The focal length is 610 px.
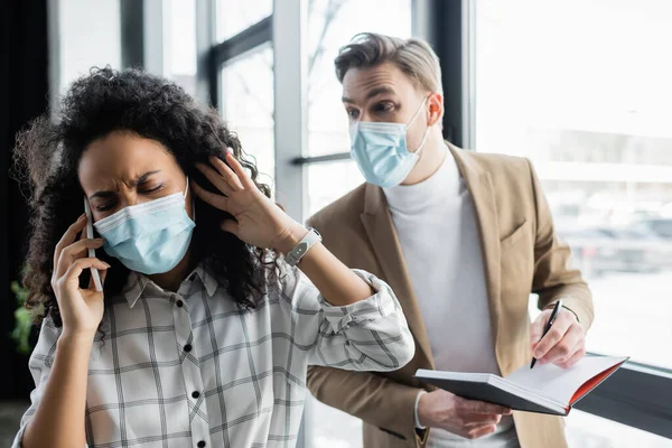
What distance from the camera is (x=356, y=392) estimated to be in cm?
152

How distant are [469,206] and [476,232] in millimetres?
74

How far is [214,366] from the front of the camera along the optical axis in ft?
3.98

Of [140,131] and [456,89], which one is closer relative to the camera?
[140,131]

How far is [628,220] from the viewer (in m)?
1.65

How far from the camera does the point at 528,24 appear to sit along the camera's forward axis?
1.90 metres

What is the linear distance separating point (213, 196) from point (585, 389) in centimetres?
83

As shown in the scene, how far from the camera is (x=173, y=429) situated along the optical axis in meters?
1.14

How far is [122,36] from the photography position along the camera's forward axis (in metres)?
3.90

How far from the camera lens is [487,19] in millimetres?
2014

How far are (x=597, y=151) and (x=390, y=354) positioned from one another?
36.7 inches

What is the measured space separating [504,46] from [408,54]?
57 centimetres

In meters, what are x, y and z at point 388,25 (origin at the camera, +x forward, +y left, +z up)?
(2.47, -0.21, 0.81)

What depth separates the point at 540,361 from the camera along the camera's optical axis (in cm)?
127

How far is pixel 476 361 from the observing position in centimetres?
147

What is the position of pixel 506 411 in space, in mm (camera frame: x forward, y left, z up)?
(1228, -345, -379)

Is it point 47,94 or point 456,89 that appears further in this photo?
point 47,94

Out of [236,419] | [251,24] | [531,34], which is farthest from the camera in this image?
[251,24]

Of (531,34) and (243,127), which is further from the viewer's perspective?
(243,127)

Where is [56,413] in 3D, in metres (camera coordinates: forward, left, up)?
(1.05, 0.48, -0.33)

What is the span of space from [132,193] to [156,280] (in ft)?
0.72

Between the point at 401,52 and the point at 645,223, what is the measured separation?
2.56 feet

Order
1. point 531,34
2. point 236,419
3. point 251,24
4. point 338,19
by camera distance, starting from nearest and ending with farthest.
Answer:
point 236,419 < point 531,34 < point 338,19 < point 251,24
